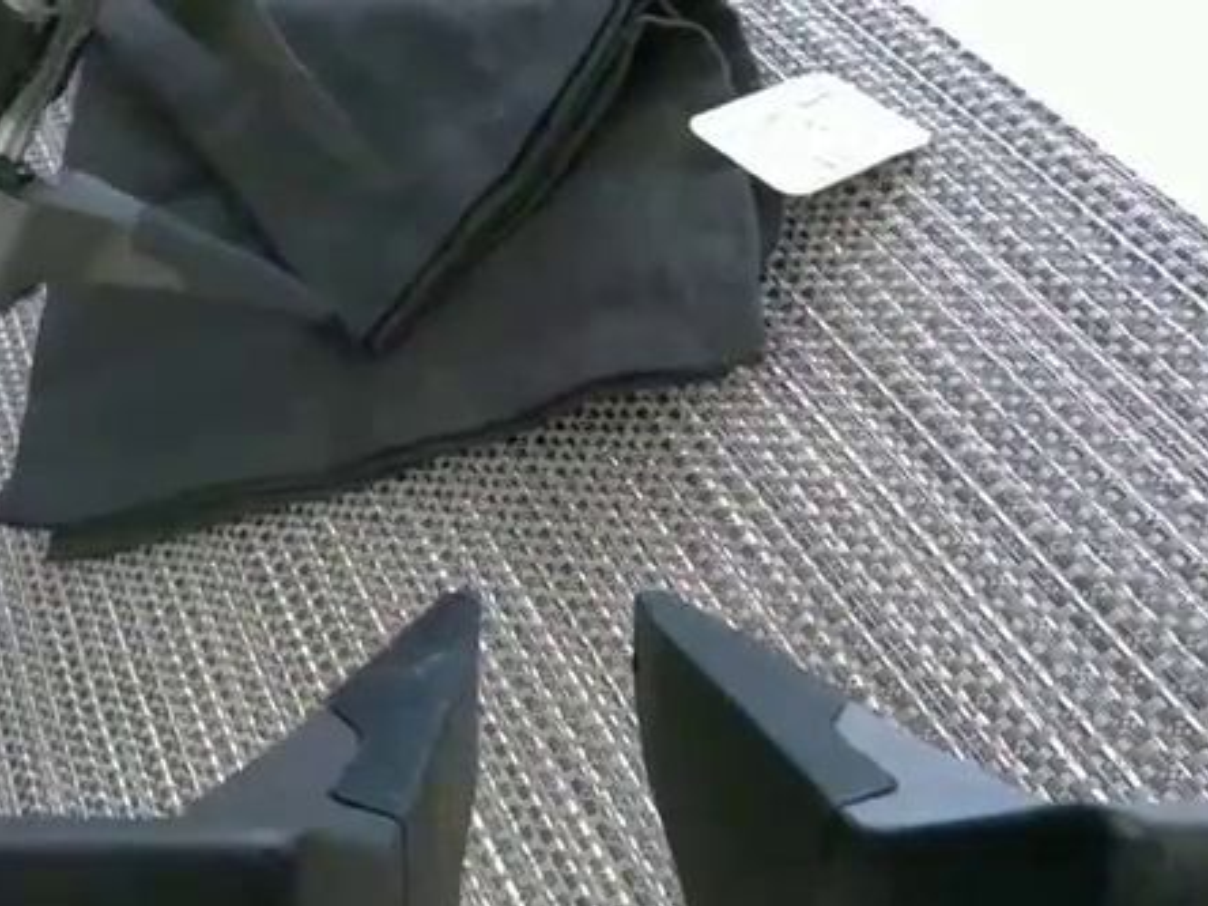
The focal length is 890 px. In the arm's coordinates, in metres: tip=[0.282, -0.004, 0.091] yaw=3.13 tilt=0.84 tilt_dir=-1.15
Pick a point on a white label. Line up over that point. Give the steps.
White label: at (809, 126)
Going straight down, the gripper lands at: (733, 727)
Offset right in the image ≈ 0.032 m
Offset up in the image ≈ 0.144 m
Image right, in the arm's axes = (cos(yaw), sin(yaw)) = (cos(3.13), sin(3.13)) = (-1.000, 0.012)
Image up, in the arm's axes = (-sin(yaw), cos(yaw)) = (-0.012, -1.000)
Move = offset right × image right + offset up × image up = 0.032 × (-1.000, 0.012) + 0.144 × (-0.012, -1.000) = (-0.034, -0.144) m
Goal = tip + move = (0.282, -0.004) + (-0.034, -0.144) = (0.248, -0.148) m
Distance to move = √((-0.034)² + (-0.144)²) = 0.148 m
Lined up to begin with (within 0.02 m)? 0.148 ≥ 0.02, so no
